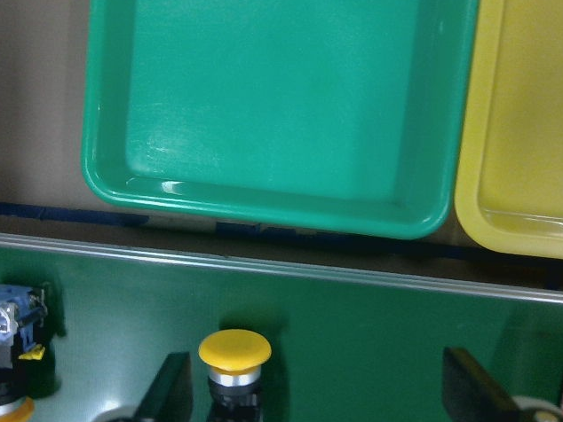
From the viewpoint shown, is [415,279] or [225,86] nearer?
[415,279]

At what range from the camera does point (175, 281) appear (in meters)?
0.242

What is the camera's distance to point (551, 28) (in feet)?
0.902

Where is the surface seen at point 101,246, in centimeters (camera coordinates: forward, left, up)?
(25.3, 11.0, -2.1)

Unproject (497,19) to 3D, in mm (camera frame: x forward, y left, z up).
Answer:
(252, -135, 119)

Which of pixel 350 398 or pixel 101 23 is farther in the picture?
pixel 101 23

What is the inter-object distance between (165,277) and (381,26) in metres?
0.219

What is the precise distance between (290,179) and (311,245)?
5.1 centimetres

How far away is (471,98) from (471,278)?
119mm

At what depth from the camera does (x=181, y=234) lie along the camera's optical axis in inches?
12.07

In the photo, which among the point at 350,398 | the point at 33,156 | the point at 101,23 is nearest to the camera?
the point at 350,398

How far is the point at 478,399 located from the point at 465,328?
0.130 m

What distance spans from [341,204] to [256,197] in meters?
0.060

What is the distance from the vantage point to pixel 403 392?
0.802 ft

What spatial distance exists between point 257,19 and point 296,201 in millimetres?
129

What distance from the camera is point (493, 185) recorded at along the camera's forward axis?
28.9 centimetres

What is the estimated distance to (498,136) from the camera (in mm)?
285

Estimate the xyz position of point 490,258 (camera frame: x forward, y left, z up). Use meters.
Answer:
(0.297, -0.152, -0.035)

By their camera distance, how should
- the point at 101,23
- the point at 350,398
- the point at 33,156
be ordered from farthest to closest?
1. the point at 33,156
2. the point at 101,23
3. the point at 350,398

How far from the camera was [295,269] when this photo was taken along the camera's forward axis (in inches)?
9.61

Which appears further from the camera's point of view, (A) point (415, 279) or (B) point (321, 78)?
(B) point (321, 78)

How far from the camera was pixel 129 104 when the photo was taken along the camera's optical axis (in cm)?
29.3

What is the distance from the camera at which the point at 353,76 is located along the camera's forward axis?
28.6 cm
